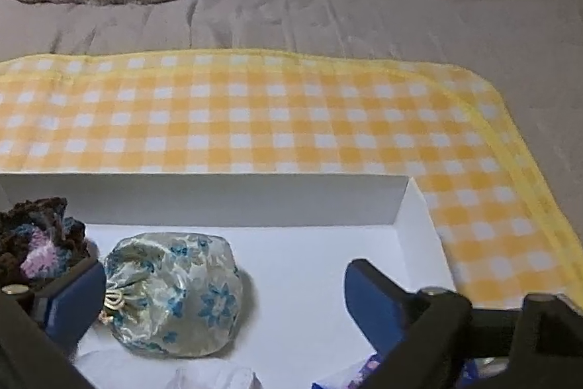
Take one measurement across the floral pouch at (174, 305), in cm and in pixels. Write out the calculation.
Real size ≈ 7.8 cm
Endpoints: (174, 232), (174, 358)
Size in the image = 358 - 232 = 126 px
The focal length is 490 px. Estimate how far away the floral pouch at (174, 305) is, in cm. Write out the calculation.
Distance from the camera = focal length * real size / size in the image = 490 * 7.8 / 126 = 30.3 cm
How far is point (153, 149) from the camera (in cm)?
45.0
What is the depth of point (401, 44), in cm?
59.7
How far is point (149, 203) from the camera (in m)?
0.363
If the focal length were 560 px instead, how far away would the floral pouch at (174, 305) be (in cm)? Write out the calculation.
Distance from the camera = focal length * real size / size in the image = 560 * 7.8 / 126 = 34.7 cm
